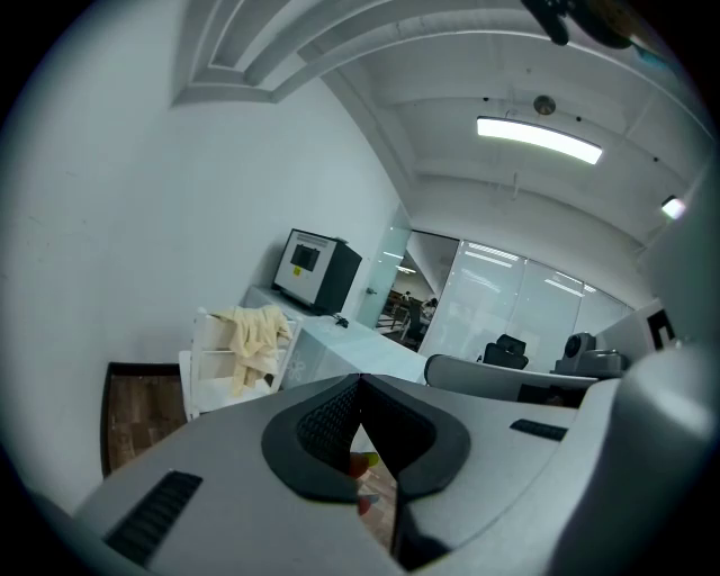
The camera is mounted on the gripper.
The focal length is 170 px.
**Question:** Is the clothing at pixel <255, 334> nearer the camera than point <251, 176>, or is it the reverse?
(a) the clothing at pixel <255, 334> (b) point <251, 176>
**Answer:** a

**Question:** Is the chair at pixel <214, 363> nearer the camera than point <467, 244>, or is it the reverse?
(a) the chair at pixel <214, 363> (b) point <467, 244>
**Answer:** a

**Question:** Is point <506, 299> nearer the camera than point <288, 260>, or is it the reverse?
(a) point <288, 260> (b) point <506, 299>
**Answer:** a

